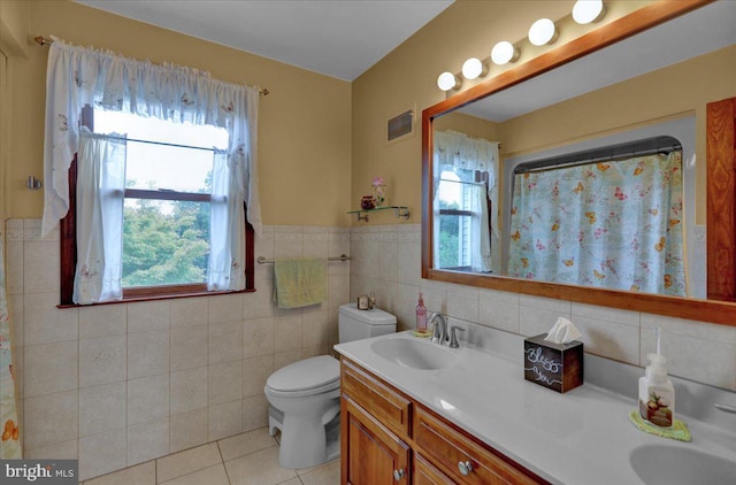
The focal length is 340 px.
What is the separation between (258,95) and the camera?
7.33 feet

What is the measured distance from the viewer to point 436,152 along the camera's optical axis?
6.02 feet

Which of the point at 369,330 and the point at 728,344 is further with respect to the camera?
the point at 369,330

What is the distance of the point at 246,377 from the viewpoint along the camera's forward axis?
225 cm

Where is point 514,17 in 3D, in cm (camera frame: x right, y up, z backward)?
(62, 95, -142)

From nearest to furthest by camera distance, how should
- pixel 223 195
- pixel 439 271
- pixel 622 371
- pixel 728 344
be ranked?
1. pixel 728 344
2. pixel 622 371
3. pixel 439 271
4. pixel 223 195

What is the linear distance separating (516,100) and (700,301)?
971mm

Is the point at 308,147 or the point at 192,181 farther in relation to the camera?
the point at 308,147

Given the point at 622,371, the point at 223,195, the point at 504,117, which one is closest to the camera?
the point at 622,371

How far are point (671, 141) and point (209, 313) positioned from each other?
2.33m

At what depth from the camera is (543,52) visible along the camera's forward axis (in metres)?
1.33

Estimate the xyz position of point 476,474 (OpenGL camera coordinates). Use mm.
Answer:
(299, -638, -929)

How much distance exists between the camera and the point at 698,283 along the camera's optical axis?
960 millimetres

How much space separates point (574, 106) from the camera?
126 cm

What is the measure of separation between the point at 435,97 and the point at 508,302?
1.15 meters

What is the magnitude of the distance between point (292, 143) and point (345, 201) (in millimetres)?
578

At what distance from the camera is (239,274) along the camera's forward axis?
2152mm

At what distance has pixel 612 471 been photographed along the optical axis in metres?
0.74

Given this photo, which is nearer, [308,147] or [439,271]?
[439,271]

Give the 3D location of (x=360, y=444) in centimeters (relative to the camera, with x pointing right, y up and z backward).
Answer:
(-3, -86, -144)

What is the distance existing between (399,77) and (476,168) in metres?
0.88

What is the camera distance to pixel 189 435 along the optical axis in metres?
2.07

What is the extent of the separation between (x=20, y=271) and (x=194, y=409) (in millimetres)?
1181
